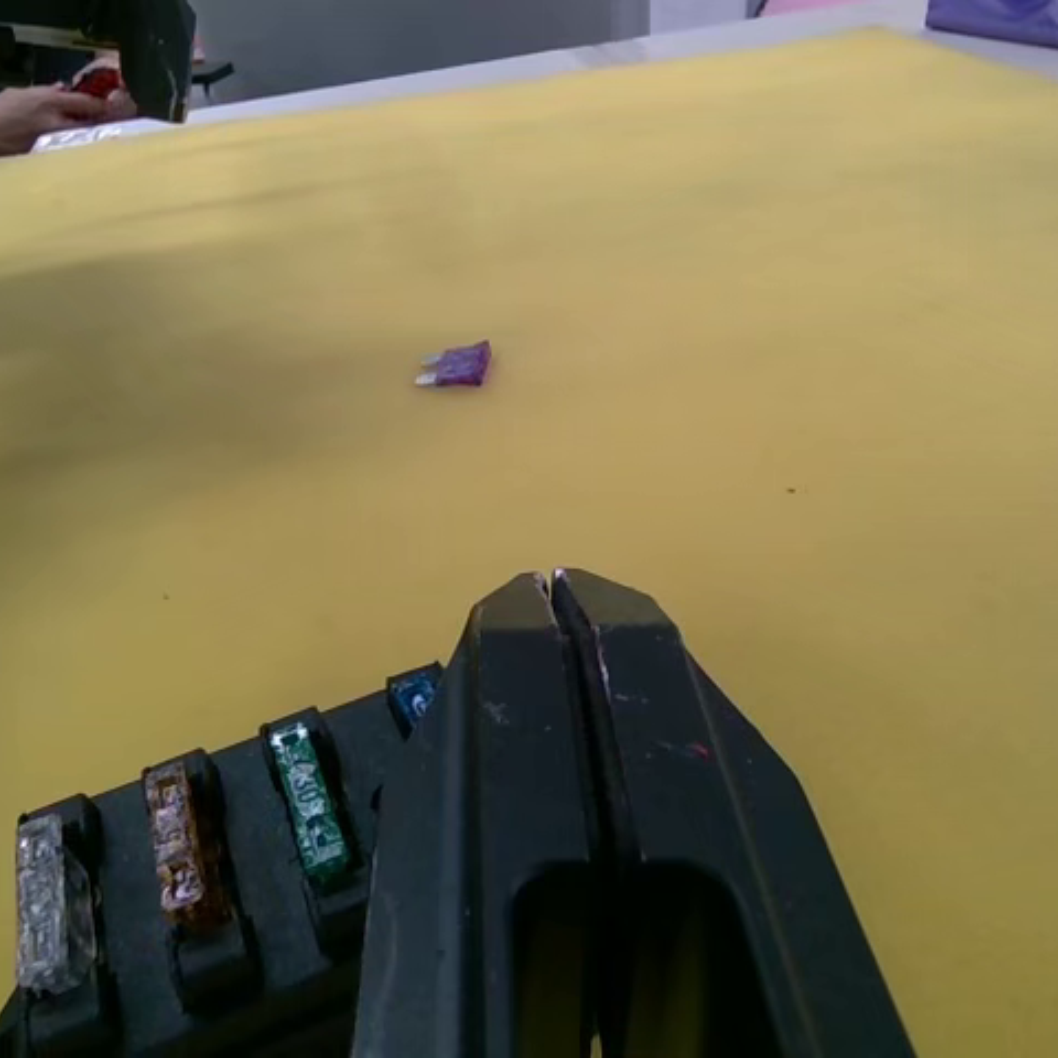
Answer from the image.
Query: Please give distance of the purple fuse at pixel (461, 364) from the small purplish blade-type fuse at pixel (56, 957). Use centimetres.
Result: About 17 cm
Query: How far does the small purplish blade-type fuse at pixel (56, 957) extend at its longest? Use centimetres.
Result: About 2 cm
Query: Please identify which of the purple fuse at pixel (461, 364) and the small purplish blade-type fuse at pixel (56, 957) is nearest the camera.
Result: The small purplish blade-type fuse
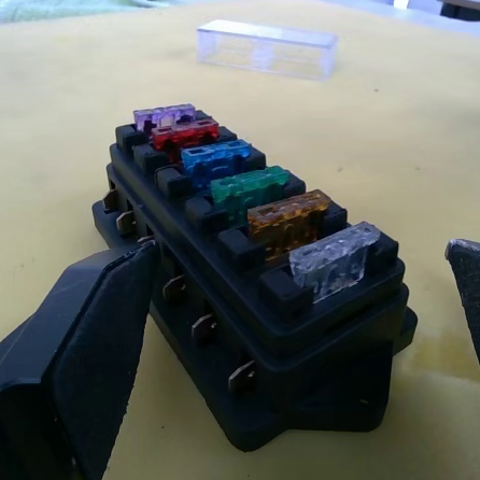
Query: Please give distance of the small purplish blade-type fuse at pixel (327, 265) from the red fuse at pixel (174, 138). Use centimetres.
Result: About 7 cm
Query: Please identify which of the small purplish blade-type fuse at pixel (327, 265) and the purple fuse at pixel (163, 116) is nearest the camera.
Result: The small purplish blade-type fuse
